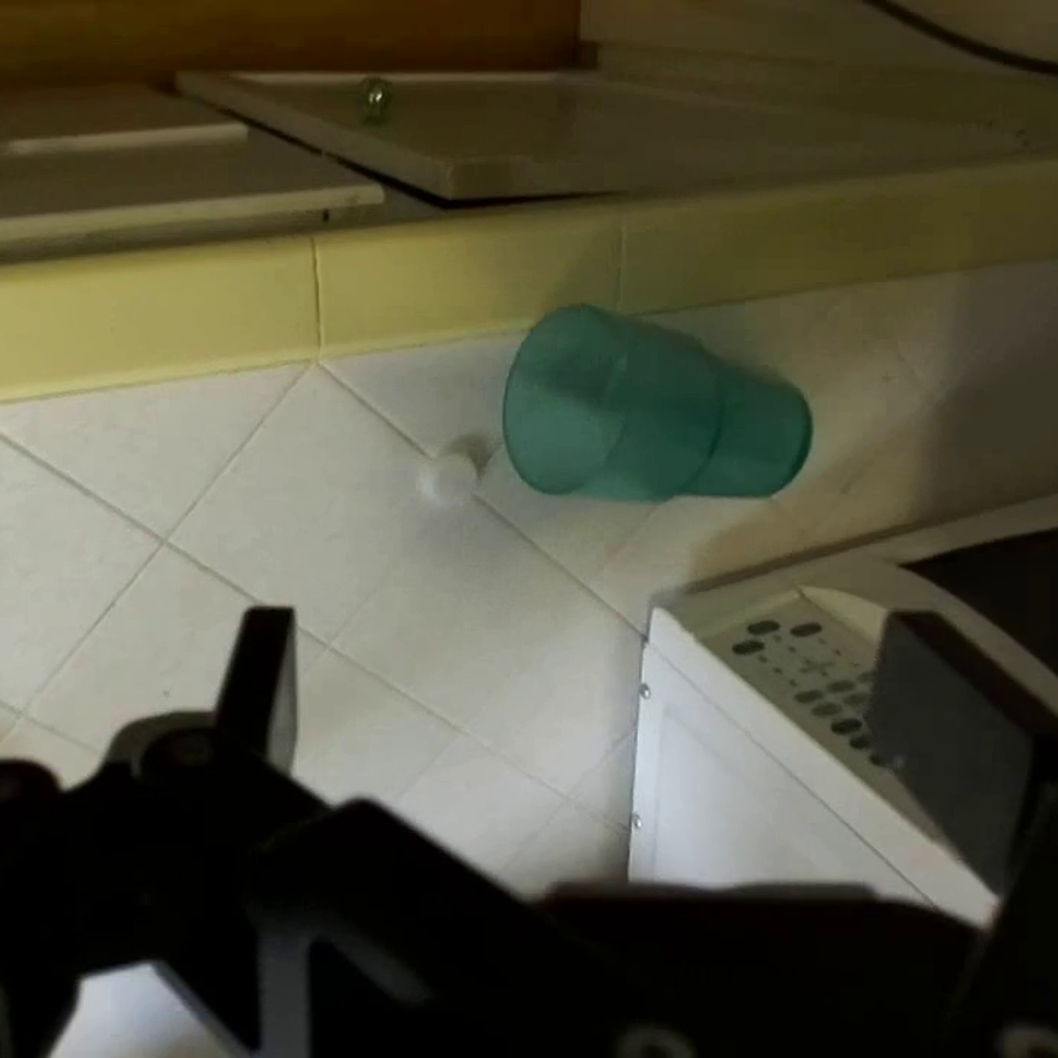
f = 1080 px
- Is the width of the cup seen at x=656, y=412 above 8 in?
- no
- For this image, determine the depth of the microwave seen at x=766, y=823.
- 55 cm
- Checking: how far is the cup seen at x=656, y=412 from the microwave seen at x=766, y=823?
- 23 cm
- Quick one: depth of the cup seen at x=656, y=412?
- 47 cm
